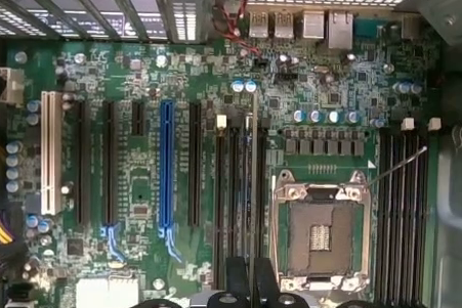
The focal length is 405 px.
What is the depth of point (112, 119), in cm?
28.4
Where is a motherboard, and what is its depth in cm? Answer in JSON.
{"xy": [137, 205], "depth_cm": 29.6}
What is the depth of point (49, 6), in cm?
21.2
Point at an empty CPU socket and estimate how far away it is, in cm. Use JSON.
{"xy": [320, 237], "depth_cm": 30.3}
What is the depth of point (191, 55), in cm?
29.5
